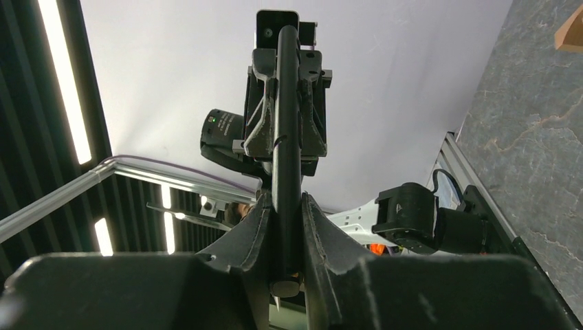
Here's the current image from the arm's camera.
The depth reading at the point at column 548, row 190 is 0.32 meters.
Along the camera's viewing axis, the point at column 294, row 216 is 0.12 meters out.
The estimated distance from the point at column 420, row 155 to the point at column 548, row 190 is 0.39 meters.
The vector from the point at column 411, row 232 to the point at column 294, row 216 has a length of 0.32 meters.
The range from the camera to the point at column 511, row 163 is 0.40 meters.
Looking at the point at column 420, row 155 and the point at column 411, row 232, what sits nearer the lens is the point at column 411, row 232.
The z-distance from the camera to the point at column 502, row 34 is 0.50 meters.
